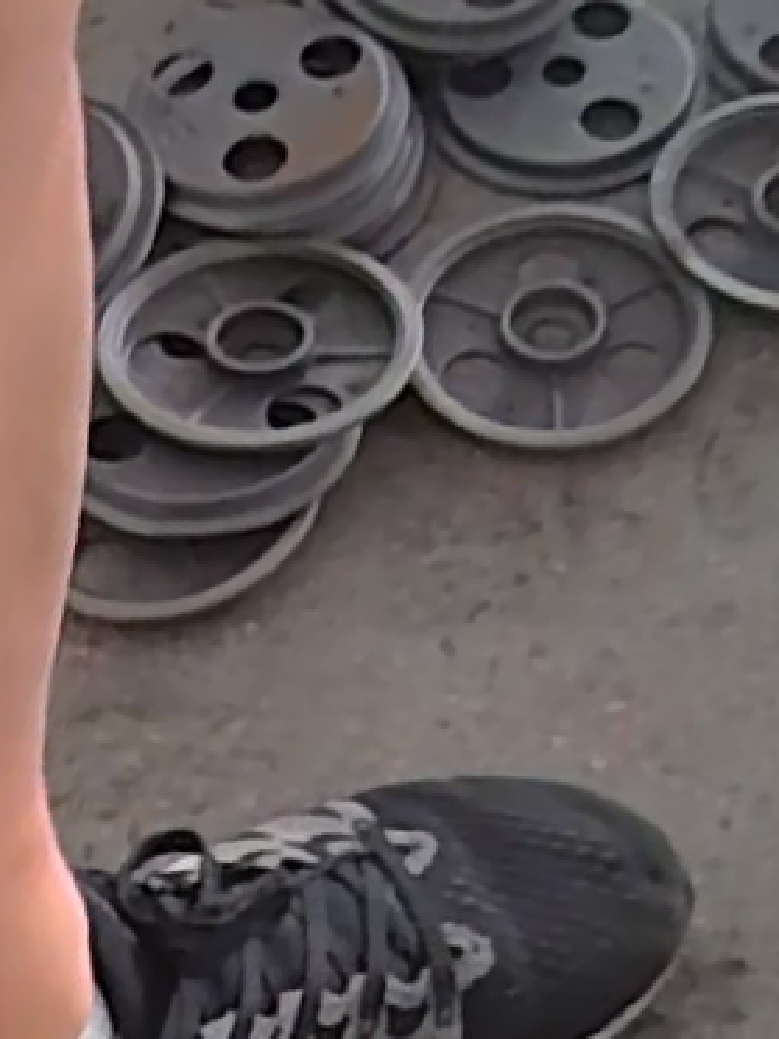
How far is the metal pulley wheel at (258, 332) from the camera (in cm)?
68.8
